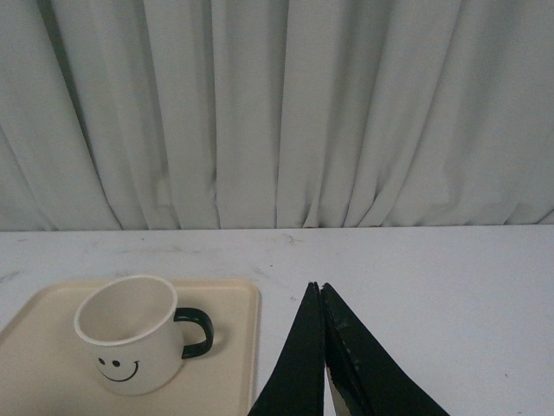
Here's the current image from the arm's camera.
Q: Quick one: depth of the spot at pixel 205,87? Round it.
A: 47 cm
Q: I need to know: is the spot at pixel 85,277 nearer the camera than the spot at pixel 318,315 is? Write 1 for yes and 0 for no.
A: 0
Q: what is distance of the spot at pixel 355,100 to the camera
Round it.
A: 49 cm
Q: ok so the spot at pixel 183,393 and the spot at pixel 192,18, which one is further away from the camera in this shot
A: The spot at pixel 192,18
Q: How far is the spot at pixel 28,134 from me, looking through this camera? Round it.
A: 49 cm
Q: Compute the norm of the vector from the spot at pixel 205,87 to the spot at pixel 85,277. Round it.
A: 33 cm
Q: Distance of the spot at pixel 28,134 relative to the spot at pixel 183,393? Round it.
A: 42 cm
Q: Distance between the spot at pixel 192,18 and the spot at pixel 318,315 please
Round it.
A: 45 cm
